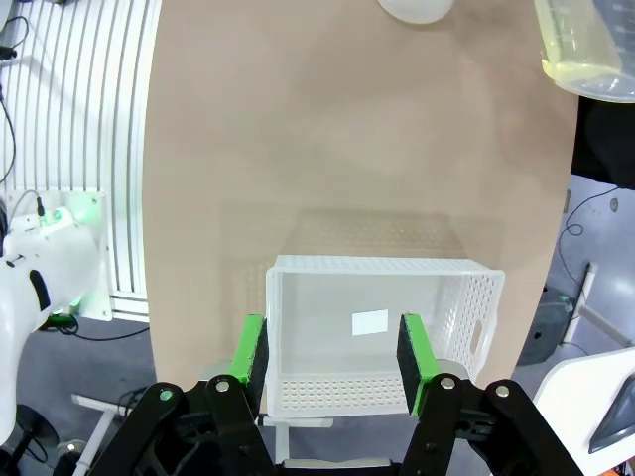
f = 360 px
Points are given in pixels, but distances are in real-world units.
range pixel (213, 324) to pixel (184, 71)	12.7 inches.
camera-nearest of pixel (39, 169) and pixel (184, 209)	Pixel (184, 209).
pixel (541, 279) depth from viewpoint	19.6 inches.
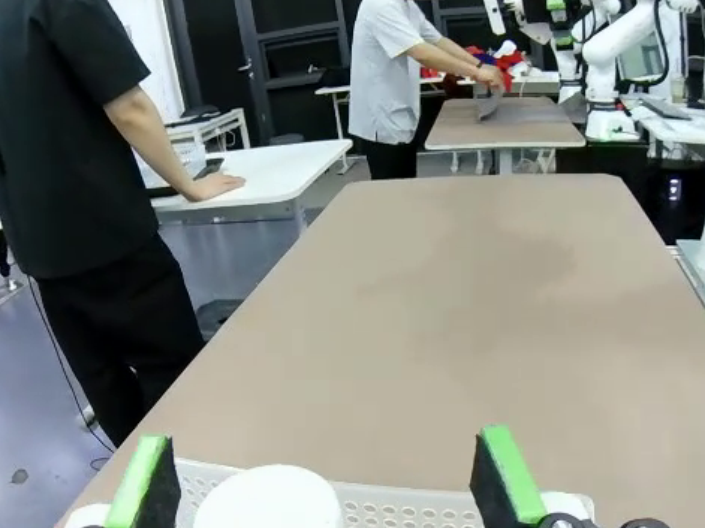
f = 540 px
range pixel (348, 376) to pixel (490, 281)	9.8 inches.
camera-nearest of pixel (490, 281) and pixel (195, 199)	Pixel (490, 281).
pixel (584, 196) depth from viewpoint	36.8 inches.
